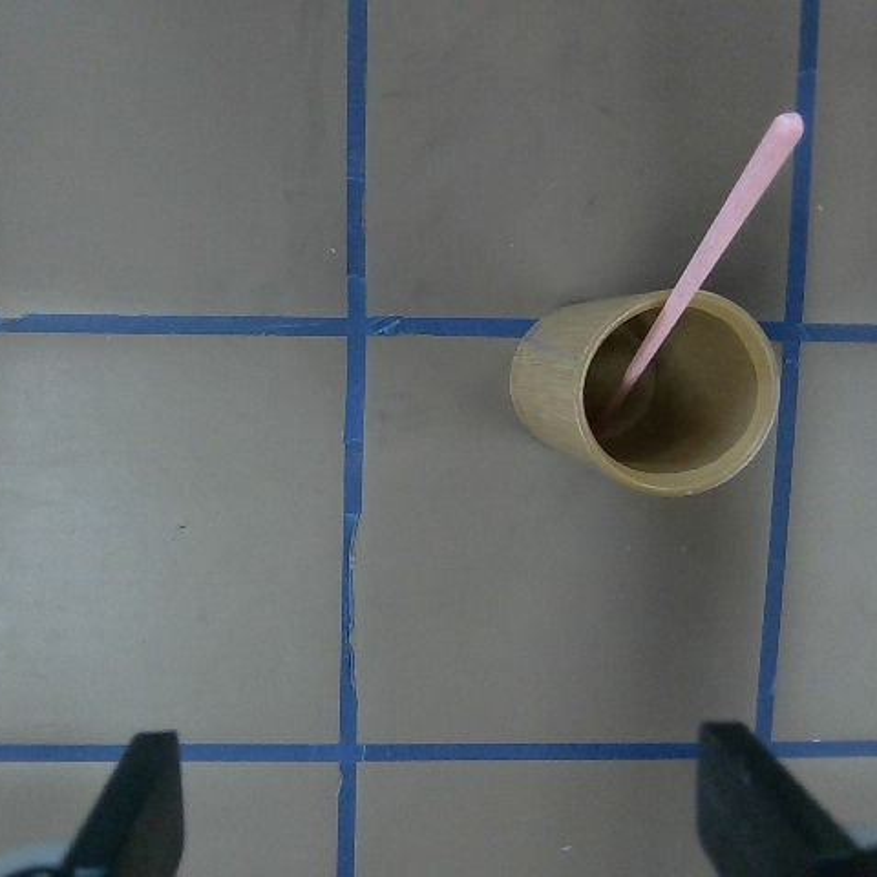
Relative to my fingers, the tan bamboo cylinder located at (651, 391) is on my right.
For the fingertips to be even with the tan bamboo cylinder located at (651, 391), the arm must advance 29.5 cm.
The move that takes the tool tip to the pale-pink chopstick located at (706, 256), in its own frame, is 10.5 cm to the right, 10.6 cm up and 15.1 cm forward.
To be aimed dead at the tan bamboo cylinder located at (651, 391), I should move in my camera view up.
